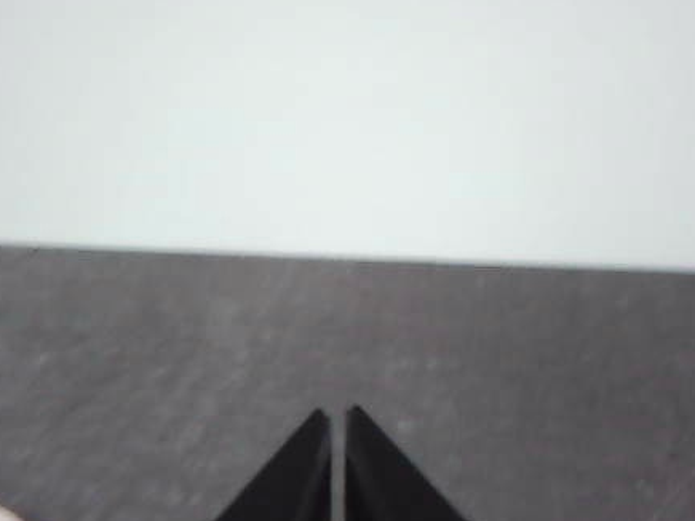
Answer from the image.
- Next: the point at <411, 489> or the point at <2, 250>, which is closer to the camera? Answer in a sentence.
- In the comparison between the point at <411, 489> and the point at <2, 250>, the closer to the camera is the point at <411, 489>.
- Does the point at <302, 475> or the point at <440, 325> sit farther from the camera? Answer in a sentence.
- Of the point at <302, 475> and the point at <440, 325>, the one farther from the camera is the point at <440, 325>.
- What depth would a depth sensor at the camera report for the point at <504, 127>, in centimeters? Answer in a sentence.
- The camera depth at the point at <504, 127> is 72.4 centimetres.
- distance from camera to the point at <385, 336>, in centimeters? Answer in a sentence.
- In camera coordinates, the point at <385, 336> has a depth of 66.4 centimetres.
